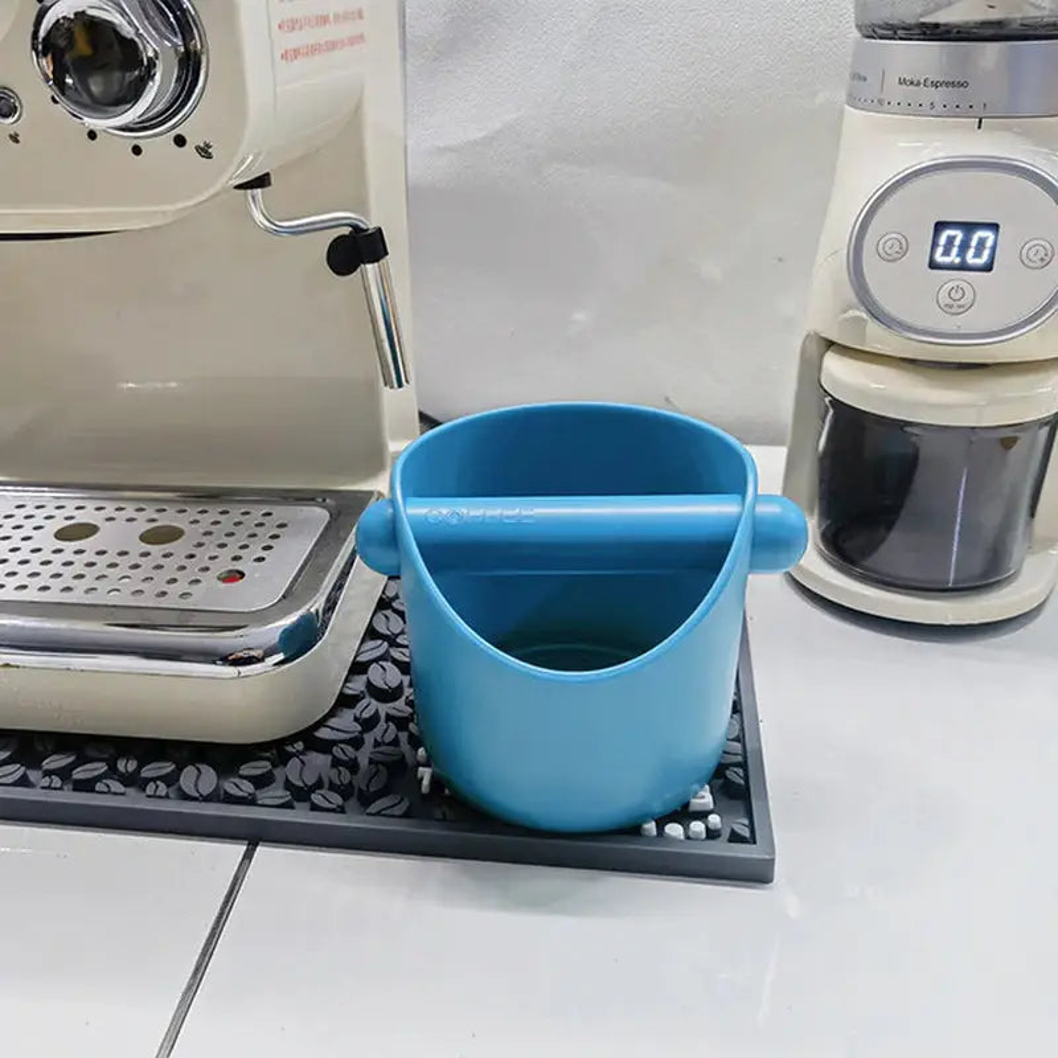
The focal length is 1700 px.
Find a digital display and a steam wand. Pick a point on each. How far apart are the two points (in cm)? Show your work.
Digital display: at (964, 246), depth ≈ 70.5 cm
Steam wand: at (345, 263), depth ≈ 68.8 cm
Gap in the image plane ≈ 25.5 cm
Depth gap = 70.5 − 68.8 = 1.7 cm
Distance = √(gap in the image plane² + depth gap²) = √(25.5² + 1.7²) = 25.6 cm
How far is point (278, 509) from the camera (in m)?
0.753
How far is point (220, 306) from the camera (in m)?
0.750
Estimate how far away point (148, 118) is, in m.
0.565
